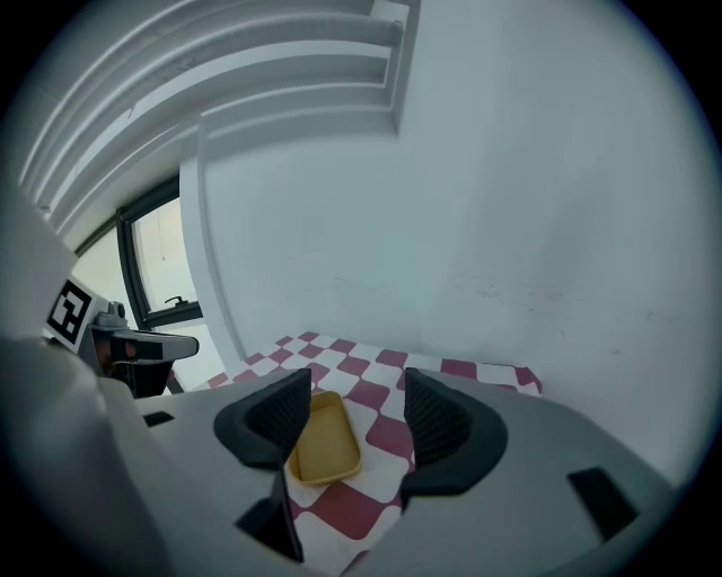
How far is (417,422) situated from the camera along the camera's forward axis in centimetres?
7.9

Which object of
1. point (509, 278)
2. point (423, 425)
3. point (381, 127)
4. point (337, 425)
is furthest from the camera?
point (381, 127)

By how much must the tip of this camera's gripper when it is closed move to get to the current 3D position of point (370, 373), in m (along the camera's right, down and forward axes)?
(0.032, 0.169, 0.294)

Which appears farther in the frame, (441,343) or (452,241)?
(441,343)

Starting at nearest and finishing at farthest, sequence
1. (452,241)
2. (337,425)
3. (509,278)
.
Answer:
(337,425) < (509,278) < (452,241)

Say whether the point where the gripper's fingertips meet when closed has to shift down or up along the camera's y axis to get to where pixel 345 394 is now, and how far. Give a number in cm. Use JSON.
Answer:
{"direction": "down", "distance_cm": 19.3}

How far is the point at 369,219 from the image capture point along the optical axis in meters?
0.71

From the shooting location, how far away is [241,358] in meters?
0.68

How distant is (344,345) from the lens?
21.57 inches

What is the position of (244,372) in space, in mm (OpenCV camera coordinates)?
(-368, 276, 445)

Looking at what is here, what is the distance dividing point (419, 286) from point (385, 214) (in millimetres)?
383

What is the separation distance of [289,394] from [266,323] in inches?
29.96

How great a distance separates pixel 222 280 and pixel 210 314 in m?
0.17

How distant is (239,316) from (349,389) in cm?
61.7

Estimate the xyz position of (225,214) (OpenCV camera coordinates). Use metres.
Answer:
(-0.574, -0.301, 0.582)

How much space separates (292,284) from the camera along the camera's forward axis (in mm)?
701

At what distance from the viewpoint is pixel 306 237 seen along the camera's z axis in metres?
0.68

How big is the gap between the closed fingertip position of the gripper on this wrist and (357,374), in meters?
0.34

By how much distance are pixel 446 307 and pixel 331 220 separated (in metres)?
0.59

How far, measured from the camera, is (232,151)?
0.53 m

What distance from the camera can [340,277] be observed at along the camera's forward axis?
0.74m

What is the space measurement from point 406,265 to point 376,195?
349 millimetres

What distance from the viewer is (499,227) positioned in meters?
0.35

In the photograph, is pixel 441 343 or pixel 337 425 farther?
pixel 441 343

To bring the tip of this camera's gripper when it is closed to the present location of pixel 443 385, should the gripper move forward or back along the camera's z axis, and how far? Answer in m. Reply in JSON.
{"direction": "back", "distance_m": 0.037}

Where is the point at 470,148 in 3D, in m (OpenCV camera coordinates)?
(0.302, -0.376, 0.342)
